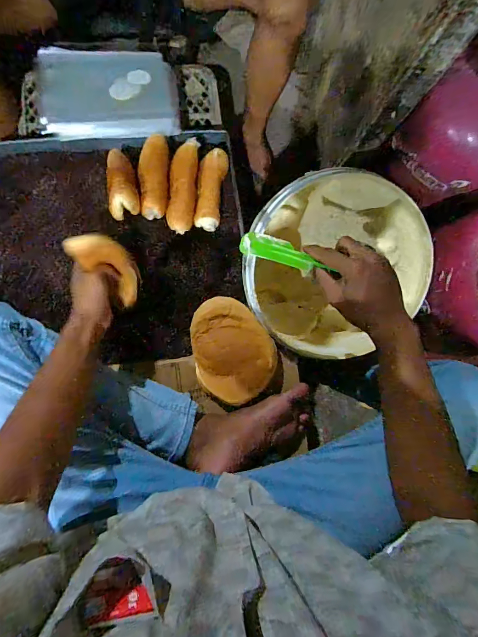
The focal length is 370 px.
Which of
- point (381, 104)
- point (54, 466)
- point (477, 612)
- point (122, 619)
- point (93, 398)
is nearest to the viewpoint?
point (122, 619)

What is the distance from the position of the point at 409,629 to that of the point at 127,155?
2.400 feet

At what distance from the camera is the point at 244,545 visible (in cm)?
35.5

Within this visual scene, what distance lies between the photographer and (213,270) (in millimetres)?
660

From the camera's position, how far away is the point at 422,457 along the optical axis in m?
0.425

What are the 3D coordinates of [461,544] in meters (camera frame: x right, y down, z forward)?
(0.223, 0.226, 0.366)

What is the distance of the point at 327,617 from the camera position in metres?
0.322

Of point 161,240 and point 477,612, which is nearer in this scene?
point 477,612

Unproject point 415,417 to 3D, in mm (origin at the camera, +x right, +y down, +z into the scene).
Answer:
(206, 116, 426)

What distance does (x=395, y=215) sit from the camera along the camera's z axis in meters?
0.601

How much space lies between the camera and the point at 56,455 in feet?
1.343

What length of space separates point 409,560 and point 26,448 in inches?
16.59

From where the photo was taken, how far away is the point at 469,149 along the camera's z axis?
0.632 meters

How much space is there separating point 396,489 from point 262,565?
0.207 metres

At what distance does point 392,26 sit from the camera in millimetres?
541

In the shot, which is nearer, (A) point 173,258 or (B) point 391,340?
(B) point 391,340

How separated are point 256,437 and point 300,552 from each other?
0.236 m

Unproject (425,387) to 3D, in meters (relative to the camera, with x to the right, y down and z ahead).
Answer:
(0.216, 0.080, 0.423)

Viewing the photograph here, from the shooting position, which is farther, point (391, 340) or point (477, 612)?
point (391, 340)

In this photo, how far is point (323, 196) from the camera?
0.613m

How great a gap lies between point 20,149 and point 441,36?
663 mm

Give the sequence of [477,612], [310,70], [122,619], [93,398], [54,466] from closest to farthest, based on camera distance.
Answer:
[122,619] → [477,612] → [54,466] → [93,398] → [310,70]

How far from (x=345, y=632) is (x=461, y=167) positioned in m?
0.708
